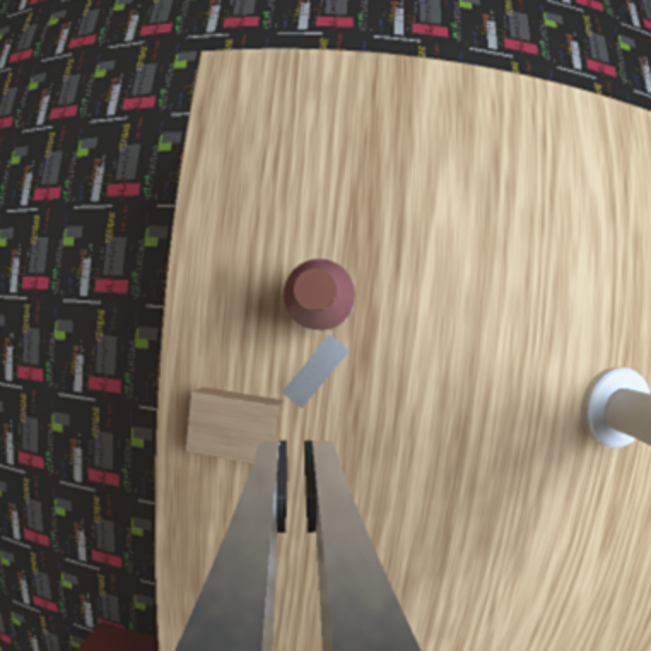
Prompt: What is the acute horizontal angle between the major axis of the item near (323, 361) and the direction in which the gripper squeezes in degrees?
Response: 50°

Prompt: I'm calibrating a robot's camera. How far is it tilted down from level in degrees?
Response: 87°

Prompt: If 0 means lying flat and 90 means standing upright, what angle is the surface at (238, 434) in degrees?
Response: 0°

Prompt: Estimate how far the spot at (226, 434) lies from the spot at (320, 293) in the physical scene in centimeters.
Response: 20 cm

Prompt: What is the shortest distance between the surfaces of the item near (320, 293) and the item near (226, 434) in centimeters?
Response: 8 cm

